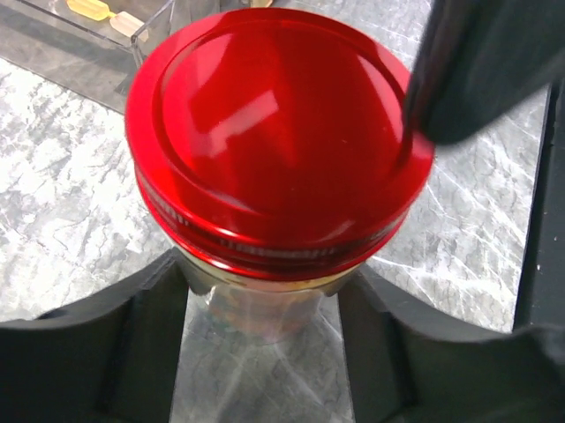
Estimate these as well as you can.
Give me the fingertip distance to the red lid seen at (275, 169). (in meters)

about 0.093 m

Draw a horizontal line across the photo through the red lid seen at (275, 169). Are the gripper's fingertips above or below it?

below

